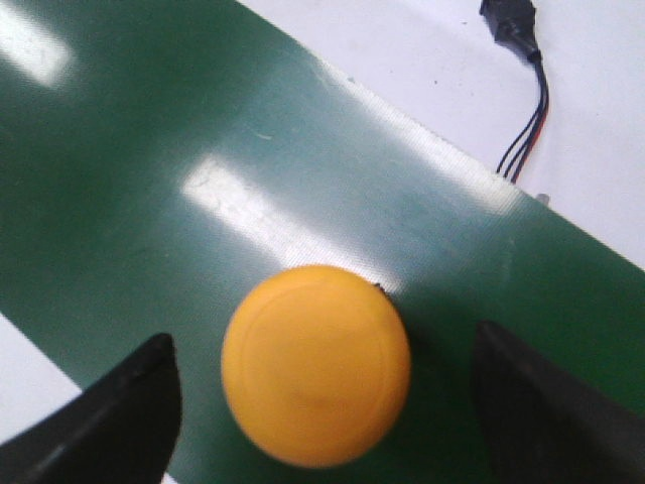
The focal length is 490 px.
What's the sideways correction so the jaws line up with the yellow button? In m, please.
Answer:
Best guess: 0.003 metres left.
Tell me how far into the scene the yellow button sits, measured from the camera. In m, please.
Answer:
The depth is 0.109 metres.
